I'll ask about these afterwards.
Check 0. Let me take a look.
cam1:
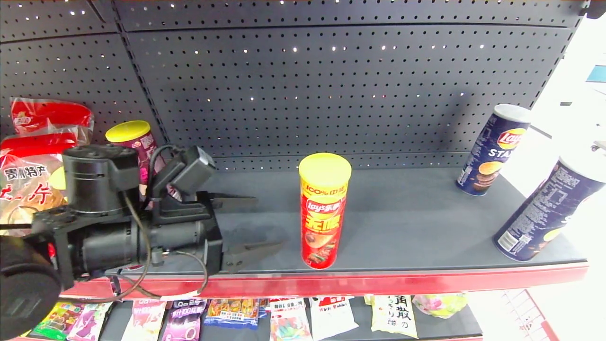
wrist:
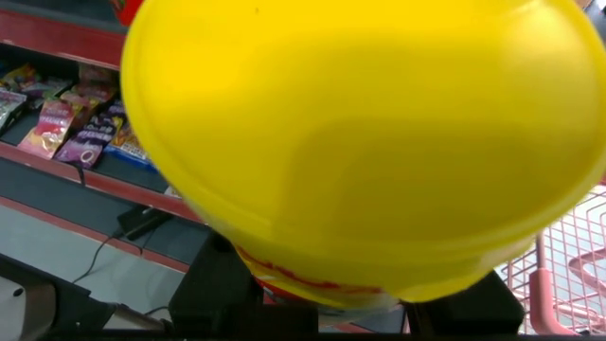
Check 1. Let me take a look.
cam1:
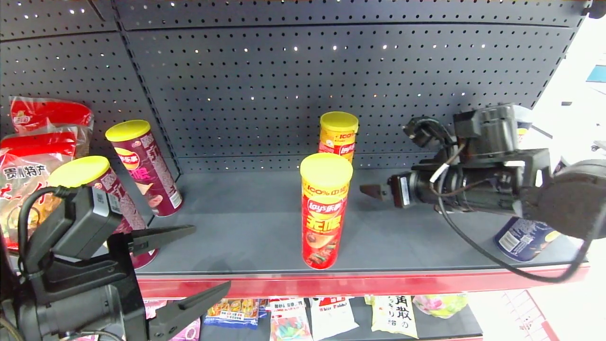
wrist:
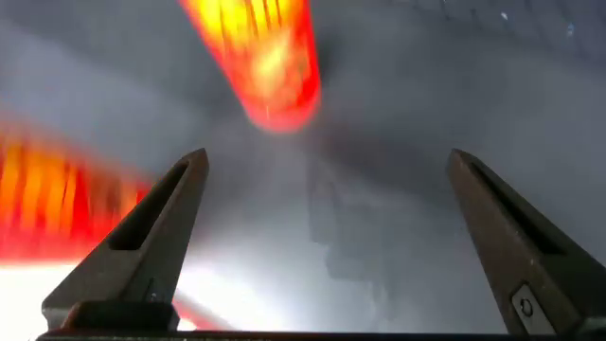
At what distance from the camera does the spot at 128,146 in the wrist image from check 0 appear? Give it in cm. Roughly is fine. It's 75cm away.
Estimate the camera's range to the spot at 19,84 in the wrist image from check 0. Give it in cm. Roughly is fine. Around 93cm.
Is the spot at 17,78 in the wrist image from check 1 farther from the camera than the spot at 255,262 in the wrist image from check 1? yes
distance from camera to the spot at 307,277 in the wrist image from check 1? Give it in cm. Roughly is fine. The camera is 22cm from the spot at 307,277 in the wrist image from check 1.
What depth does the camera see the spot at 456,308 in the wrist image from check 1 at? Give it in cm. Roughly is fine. I'd estimate 20cm.
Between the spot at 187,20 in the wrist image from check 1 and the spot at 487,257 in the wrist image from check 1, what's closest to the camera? The closer one is the spot at 487,257 in the wrist image from check 1.
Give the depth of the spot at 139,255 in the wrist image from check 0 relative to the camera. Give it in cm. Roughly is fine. I'd estimate 108cm.
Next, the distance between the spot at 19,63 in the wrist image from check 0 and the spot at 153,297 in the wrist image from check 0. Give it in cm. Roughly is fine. I'd say 87cm.
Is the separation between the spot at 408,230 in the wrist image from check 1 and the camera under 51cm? yes
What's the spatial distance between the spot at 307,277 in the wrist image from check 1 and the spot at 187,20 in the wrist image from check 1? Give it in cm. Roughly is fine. Straight line: 26cm.
